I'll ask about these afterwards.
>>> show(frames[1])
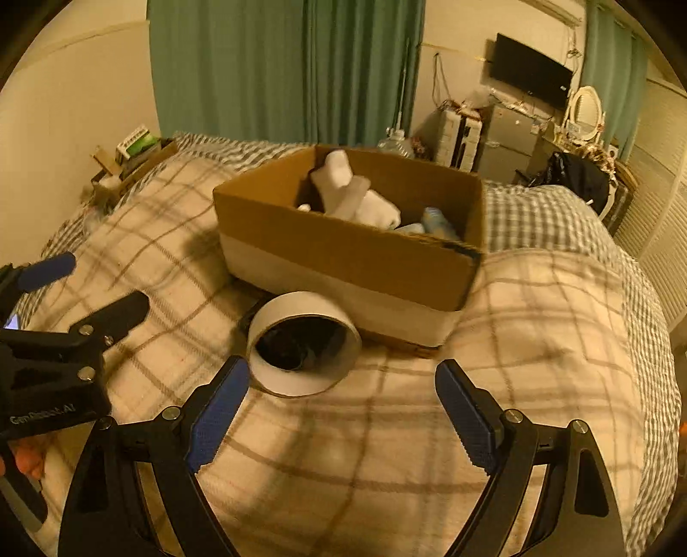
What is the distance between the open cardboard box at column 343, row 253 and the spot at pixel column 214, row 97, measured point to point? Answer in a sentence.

The open cardboard box at column 343, row 253 and the spot at pixel column 214, row 97 sit about 49.7 in from each other.

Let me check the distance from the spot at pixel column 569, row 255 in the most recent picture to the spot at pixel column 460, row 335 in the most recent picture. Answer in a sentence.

The distance separating the spot at pixel column 569, row 255 in the most recent picture and the spot at pixel column 460, row 335 in the most recent picture is roughly 7.8 in.

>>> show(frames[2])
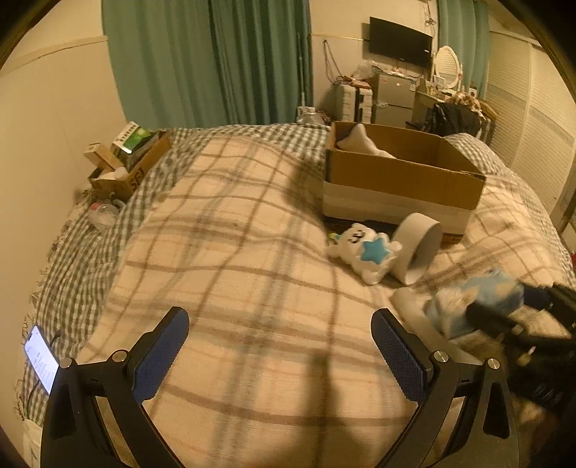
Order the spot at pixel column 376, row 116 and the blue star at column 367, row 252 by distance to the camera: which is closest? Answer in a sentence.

Of the spot at pixel column 376, row 116 and the blue star at column 367, row 252, the lower depth value goes to the blue star at column 367, row 252.

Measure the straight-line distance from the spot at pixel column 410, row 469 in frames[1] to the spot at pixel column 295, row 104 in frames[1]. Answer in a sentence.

The spot at pixel column 410, row 469 in frames[1] and the spot at pixel column 295, row 104 in frames[1] sit about 90.3 in from each other.

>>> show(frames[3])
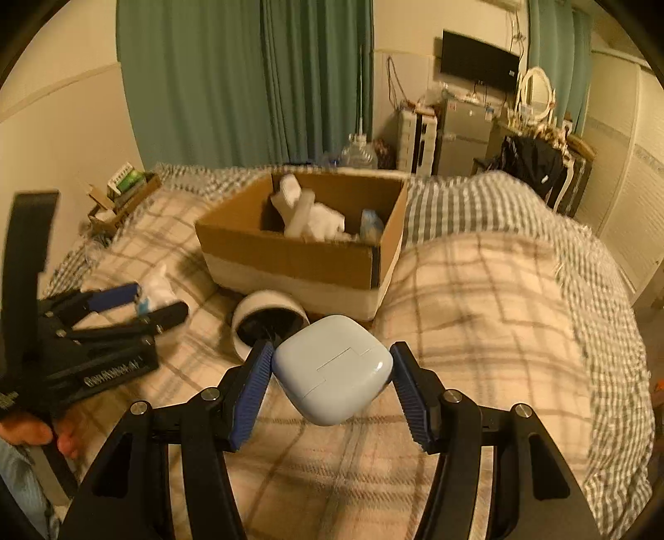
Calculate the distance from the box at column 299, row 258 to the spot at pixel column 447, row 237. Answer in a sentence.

Between the box at column 299, row 258 and the spot at pixel column 447, row 237, the distance is 8.6 in.

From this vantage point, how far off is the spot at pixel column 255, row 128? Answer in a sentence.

From the viewpoint of this photo, the spot at pixel column 255, row 128 is 68.5 in away.

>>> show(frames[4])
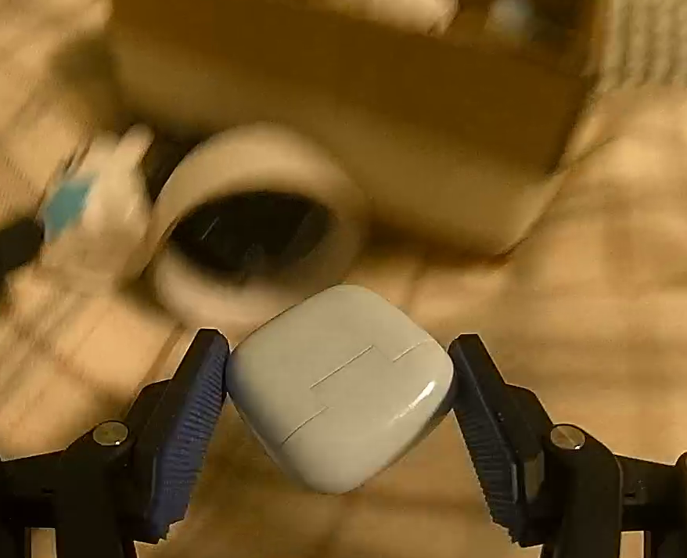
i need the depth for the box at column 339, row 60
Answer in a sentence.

Looking through the camera, the box at column 339, row 60 is about 6.0 in away.

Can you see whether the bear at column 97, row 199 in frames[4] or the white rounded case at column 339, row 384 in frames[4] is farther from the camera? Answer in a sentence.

Ranking the bear at column 97, row 199 in frames[4] and the white rounded case at column 339, row 384 in frames[4] by depth, the farther comes out as the bear.

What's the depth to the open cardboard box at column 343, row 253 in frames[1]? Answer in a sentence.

The distance between the lens and the open cardboard box at column 343, row 253 in frames[1] is 6.6 in.

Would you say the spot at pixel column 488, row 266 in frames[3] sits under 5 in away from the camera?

No.

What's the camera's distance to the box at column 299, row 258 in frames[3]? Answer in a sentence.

Along the camera's viewing axis, the box at column 299, row 258 in frames[3] is 9.0 in out.

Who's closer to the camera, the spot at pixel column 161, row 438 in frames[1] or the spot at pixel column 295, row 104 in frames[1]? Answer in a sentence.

The spot at pixel column 161, row 438 in frames[1] and the spot at pixel column 295, row 104 in frames[1] differ in depth, and the closer of them is the spot at pixel column 161, row 438 in frames[1].

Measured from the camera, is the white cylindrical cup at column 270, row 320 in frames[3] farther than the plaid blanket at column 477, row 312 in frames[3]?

Yes.

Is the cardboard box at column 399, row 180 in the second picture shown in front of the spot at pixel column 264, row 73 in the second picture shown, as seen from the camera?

Yes.

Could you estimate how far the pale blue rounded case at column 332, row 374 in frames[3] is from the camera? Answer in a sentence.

The pale blue rounded case at column 332, row 374 in frames[3] appears at a camera distance of 3.8 in.

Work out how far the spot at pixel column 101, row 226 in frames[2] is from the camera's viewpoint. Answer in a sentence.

The spot at pixel column 101, row 226 in frames[2] is at a depth of 14.5 in.

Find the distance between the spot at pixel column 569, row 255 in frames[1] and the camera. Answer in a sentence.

The depth of the spot at pixel column 569, row 255 in frames[1] is 9.3 in.

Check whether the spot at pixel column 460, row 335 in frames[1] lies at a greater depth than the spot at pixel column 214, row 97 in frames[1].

No.

